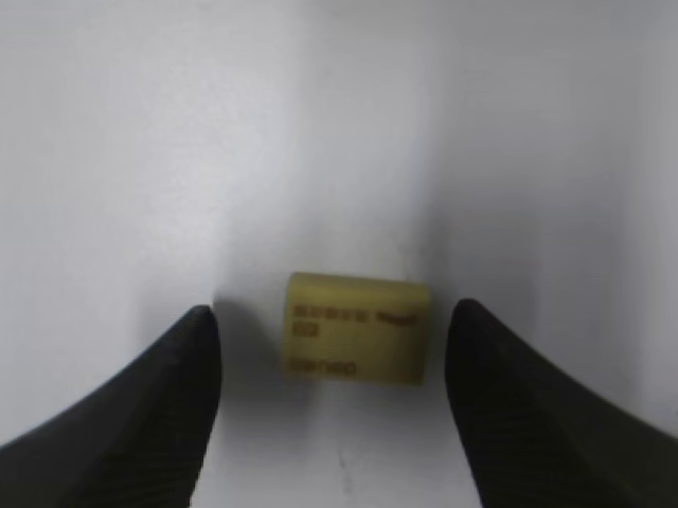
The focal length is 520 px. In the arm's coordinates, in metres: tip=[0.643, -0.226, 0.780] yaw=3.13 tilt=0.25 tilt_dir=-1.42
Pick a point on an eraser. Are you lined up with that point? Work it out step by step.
Eraser: at (352, 328)
Where the gripper would land: (336, 343)
Gap right in the image ~ 0.004 m
Gap up in the image ~ 0.008 m
Image right, in the arm's axes = (cos(yaw), sin(yaw)) = (cos(3.13), sin(3.13)) = (-1.000, 0.012)
Image up, in the arm's axes = (-sin(yaw), cos(yaw)) = (-0.012, -1.000)
Move = gap right * image right + gap up * image up = 0.004 * (-1.000, 0.012) + 0.008 * (-0.012, -1.000) = (-0.004, -0.008) m
Goal = tip + move = (0.643, -0.226) + (-0.004, -0.008) = (0.639, -0.234) m
Length of the move = sqrt((-0.004)**2 + (-0.008)**2) = 0.009 m
Lined up (within 0.02 m)? 0.009 < 0.02, so yes
